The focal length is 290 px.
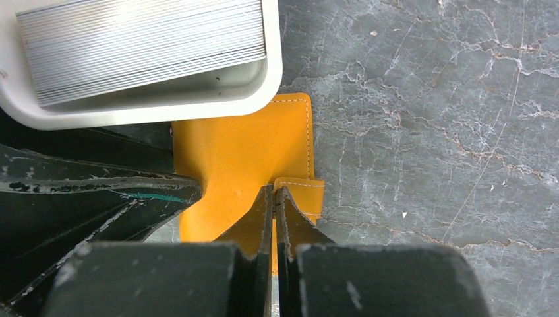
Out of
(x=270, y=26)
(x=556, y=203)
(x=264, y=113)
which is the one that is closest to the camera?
(x=270, y=26)

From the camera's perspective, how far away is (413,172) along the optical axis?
0.567ft

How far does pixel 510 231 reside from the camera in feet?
0.608

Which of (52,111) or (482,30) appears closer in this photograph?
(52,111)

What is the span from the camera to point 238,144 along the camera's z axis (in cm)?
15.1

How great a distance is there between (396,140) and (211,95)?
0.363 feet

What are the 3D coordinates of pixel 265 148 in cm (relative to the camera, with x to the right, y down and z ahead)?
(-0.7, -0.6, 15.3)

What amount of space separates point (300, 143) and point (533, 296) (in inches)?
7.95

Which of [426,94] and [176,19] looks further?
[426,94]

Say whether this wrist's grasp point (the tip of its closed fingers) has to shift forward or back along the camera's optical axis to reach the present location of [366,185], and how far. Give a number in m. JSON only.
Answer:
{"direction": "forward", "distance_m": 0.024}

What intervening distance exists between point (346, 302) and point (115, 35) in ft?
0.360

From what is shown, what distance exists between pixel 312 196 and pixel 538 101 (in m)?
0.144

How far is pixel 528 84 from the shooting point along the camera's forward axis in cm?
16.3

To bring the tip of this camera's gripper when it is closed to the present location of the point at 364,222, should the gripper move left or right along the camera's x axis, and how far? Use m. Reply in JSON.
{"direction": "right", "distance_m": 0.056}

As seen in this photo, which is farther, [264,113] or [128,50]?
[264,113]

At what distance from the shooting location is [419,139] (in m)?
0.168

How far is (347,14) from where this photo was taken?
15.0cm

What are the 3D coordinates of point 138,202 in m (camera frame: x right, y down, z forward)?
(-0.059, 0.018, 0.119)

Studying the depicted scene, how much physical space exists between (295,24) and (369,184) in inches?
3.97

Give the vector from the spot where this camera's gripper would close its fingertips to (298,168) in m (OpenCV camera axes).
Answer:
(0.013, -0.012, 0.005)

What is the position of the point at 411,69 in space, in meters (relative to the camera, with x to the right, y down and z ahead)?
(0.074, -0.050, 0.158)

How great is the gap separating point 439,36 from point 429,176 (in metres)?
0.080

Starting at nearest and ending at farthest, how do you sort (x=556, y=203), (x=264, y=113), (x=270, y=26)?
(x=270, y=26) → (x=264, y=113) → (x=556, y=203)

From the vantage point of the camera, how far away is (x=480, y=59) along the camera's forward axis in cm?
15.8

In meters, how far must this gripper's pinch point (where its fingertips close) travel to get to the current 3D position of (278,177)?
0.009

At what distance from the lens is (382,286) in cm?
3.1

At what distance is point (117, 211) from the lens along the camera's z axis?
0.115 metres
